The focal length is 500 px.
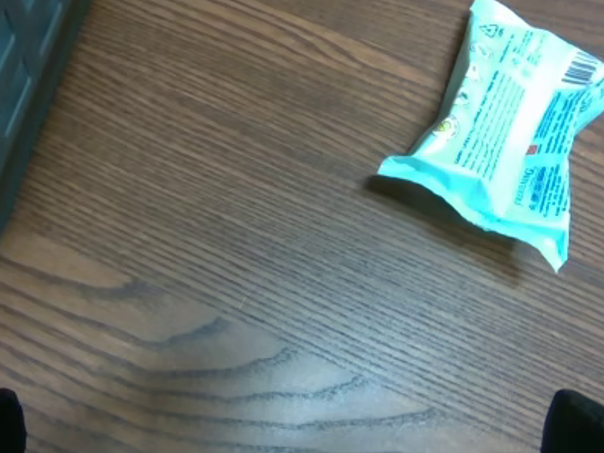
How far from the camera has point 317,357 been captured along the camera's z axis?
0.203 m

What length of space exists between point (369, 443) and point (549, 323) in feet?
0.320

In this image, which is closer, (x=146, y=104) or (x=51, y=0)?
(x=51, y=0)

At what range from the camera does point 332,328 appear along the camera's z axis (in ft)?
0.686

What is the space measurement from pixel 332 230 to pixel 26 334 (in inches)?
5.30

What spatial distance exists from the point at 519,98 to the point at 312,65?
100 millimetres

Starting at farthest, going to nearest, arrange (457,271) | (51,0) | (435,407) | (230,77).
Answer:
(230,77), (457,271), (435,407), (51,0)

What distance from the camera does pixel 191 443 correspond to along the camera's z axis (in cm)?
18.5

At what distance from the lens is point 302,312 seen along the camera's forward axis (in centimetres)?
20.9

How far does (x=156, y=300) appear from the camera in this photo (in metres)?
0.203

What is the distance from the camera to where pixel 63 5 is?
0.632 feet

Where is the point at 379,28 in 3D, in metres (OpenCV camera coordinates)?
(0.041, -0.106, 0.272)

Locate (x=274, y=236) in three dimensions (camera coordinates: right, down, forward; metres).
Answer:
(-0.012, 0.005, 0.220)

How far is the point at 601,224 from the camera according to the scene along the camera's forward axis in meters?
0.246

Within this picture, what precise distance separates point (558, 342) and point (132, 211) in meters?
0.196

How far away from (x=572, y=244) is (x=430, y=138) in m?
0.089

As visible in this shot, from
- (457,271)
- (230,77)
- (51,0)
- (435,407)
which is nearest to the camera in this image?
(51,0)

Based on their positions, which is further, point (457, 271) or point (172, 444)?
point (457, 271)

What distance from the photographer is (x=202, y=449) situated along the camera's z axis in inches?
7.27

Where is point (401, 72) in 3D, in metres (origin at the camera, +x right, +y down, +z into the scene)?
(0.051, -0.080, 0.263)

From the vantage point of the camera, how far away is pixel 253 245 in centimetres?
21.7

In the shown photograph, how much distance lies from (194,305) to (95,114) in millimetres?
104

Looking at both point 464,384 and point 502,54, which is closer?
point 464,384
